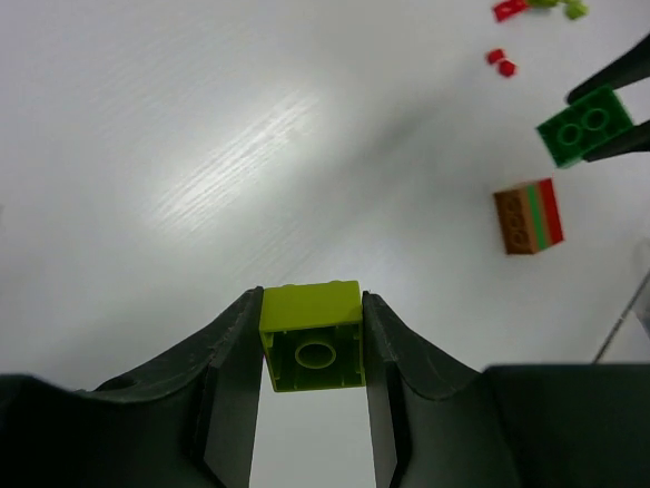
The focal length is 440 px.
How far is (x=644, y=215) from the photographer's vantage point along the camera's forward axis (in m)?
0.532

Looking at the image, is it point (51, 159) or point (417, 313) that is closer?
point (51, 159)

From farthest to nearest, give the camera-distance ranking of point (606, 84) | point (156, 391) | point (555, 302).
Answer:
point (555, 302), point (606, 84), point (156, 391)

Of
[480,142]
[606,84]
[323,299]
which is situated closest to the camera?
[323,299]

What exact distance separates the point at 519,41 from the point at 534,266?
9.03 inches

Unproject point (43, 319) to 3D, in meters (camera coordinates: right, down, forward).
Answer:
(-0.165, 0.044, 0.257)

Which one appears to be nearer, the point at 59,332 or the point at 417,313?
the point at 59,332

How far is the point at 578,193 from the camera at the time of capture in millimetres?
474

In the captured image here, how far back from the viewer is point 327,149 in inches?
13.40

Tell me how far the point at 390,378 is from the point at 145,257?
0.790 feet

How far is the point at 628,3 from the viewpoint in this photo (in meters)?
0.523

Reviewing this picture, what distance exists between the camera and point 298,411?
326 millimetres

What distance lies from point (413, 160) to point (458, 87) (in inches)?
3.53

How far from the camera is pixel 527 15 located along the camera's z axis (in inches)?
17.43

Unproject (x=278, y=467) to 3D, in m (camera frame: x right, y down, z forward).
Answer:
(-0.034, 0.164, 0.318)

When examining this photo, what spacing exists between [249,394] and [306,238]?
8.65 inches

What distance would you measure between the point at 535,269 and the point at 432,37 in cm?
24.8

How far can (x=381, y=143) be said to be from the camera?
1.187 feet

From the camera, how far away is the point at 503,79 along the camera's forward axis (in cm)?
42.6

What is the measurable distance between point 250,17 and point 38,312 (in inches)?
9.48

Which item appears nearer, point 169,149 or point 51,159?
point 51,159

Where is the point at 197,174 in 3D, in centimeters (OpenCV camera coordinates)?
(-8.6, -4.7, 29.7)

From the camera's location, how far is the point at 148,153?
284 mm
